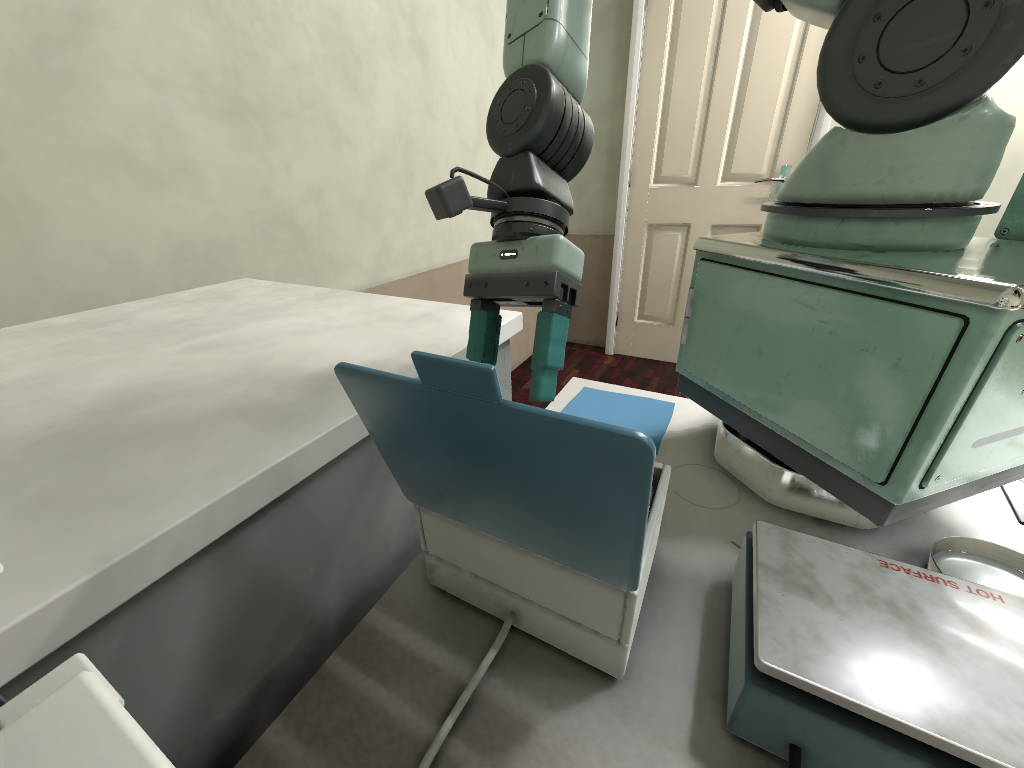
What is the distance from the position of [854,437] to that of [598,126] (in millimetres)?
2452

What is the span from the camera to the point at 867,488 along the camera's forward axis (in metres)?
0.309

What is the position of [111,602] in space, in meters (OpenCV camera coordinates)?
(-0.191, 0.104, 0.189)

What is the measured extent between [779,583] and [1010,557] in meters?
0.249

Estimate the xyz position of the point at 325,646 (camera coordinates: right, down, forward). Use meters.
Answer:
(-0.157, 0.221, 0.333)

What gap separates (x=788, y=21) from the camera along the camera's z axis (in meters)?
1.662

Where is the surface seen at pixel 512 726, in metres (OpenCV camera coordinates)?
(0.000, 0.211, 0.243)

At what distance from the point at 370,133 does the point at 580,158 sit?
46.94 inches

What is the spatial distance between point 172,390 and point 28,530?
0.165 m

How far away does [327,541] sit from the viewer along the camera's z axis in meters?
0.314

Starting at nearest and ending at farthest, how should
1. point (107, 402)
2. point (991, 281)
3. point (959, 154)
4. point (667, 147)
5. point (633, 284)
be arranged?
point (991, 281) → point (959, 154) → point (107, 402) → point (667, 147) → point (633, 284)

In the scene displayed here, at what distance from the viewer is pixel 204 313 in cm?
56.5

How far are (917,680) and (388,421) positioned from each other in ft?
0.972

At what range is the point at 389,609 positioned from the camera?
31.3 centimetres

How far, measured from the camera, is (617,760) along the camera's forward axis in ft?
0.747

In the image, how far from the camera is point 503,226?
0.328 metres

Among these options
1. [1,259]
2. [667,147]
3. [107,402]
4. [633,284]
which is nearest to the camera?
[107,402]

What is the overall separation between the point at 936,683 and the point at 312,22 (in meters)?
1.556

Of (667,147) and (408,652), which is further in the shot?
(667,147)

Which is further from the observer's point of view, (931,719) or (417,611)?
(417,611)

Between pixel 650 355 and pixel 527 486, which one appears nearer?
pixel 527 486

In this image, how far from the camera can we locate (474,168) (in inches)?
69.05

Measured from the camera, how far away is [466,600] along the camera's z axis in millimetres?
307
